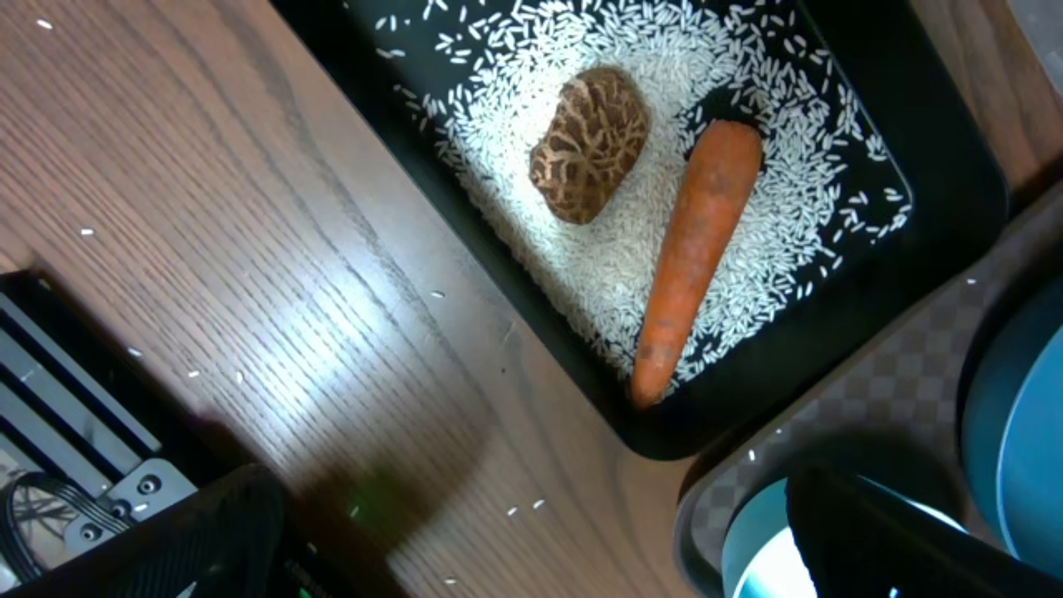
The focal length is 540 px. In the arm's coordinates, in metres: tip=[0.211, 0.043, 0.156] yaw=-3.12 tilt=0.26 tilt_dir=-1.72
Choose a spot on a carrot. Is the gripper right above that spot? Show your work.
Carrot: pixel (724, 160)
Where the gripper would land: (519, 308)
Gap right in the picture ≈ 0.082 m
Gap up in the picture ≈ 0.065 m
Picture right, in the arm's axes = (cos(yaw), sin(yaw)) = (cos(-3.12), sin(-3.12)) = (-1.000, -0.022)
Picture up, in the arm's axes = (-sin(yaw), cos(yaw)) = (0.022, -1.000)
Move = gap right × picture right + gap up × picture up = 0.082 × (-1.000, -0.022) + 0.065 × (0.022, -1.000) = (-0.081, -0.067) m
Target = tip + move = (0.211, 0.043) + (-0.081, -0.067) = (0.130, -0.024) m
Length of the move = √((-0.081)² + (-0.067)²) = 0.105 m
Lined up (within 0.02 m)? 0.105 ≥ 0.02, so no
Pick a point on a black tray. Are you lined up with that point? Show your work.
Black tray: pixel (869, 32)
Where the gripper would land: (519, 308)
Gap right in the picture ≈ 0.140 m
Gap up in the picture ≈ 0.116 m
Picture right, in the arm's axes = (cos(yaw), sin(yaw)) = (cos(-3.12), sin(-3.12)) = (-1.000, -0.022)
Picture up, in the arm's axes = (-sin(yaw), cos(yaw)) = (0.022, -1.000)
Move = gap right × picture right + gap up × picture up = 0.140 × (-1.000, -0.022) + 0.116 × (0.022, -1.000) = (-0.137, -0.119) m
Target = tip + move = (0.211, 0.043) + (-0.137, -0.119) = (0.074, -0.076) m
Length of the move = √((-0.137)² + (-0.119)²) = 0.181 m
Lined up (within 0.02 m)? 0.181 ≥ 0.02, so no
